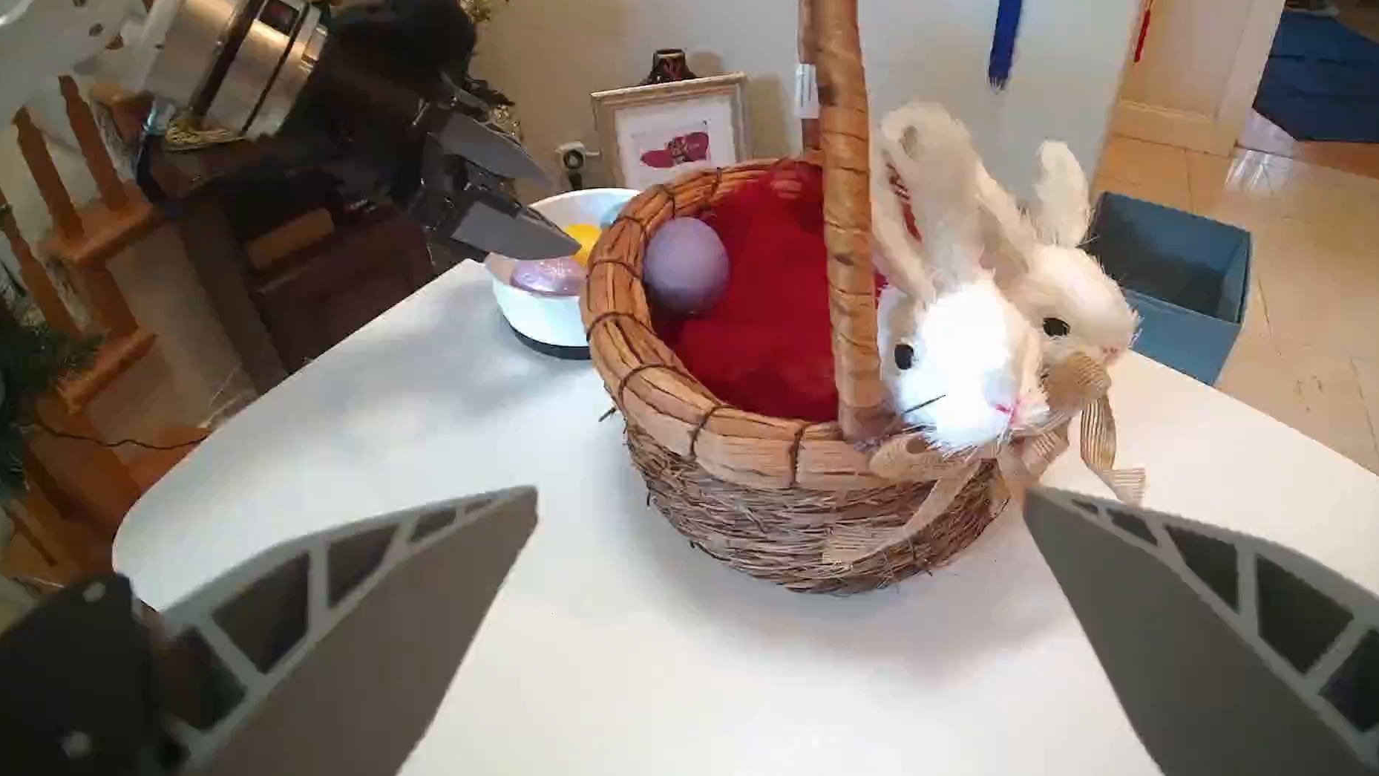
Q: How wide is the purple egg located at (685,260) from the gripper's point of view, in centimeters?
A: Looks like 4.0cm.
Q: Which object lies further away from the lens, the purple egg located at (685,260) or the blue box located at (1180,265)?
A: It would be the blue box.
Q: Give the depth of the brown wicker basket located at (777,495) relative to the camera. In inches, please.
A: The brown wicker basket located at (777,495) sits about 10.8in away.
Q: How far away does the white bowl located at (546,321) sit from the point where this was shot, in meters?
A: That's 0.440m.
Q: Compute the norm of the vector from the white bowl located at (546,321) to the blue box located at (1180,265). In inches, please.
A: Somewhere around 60.0in.
